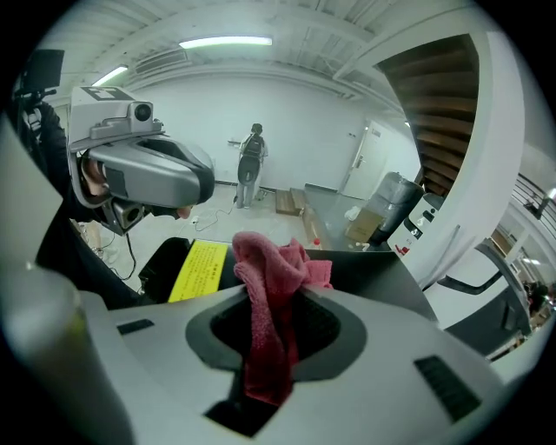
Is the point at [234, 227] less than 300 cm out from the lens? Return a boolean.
True
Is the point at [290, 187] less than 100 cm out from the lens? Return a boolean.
False
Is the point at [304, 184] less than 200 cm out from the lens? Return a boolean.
False
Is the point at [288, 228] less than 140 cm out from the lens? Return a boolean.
False
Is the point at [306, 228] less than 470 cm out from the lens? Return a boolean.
True
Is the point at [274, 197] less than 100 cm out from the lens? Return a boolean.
False
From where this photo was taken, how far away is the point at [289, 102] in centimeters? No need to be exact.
214 cm.
